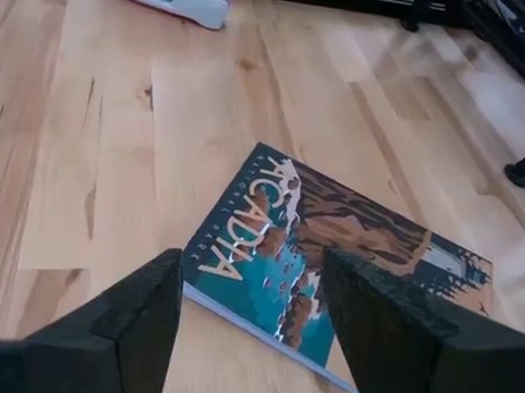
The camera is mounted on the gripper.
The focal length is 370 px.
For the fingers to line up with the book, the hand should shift 3.9 centimeters to the right.
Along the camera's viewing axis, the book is 28.9 centimeters out.
